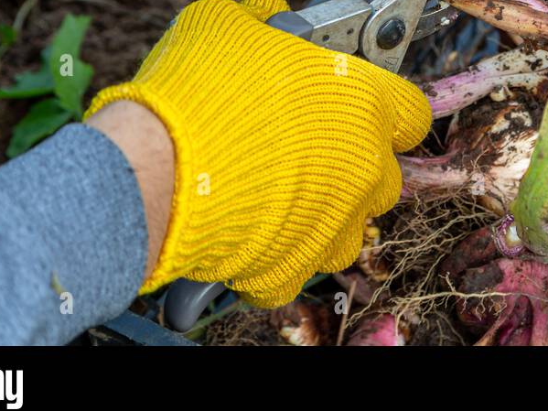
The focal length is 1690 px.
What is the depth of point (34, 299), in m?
0.557
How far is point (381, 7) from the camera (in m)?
0.669
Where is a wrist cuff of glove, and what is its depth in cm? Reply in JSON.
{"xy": [182, 180], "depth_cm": 60.4}
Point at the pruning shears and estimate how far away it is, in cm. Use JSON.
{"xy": [357, 36], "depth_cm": 67.5}
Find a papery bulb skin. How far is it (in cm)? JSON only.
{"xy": [478, 158], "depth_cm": 72.3}
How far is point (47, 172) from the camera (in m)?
0.580
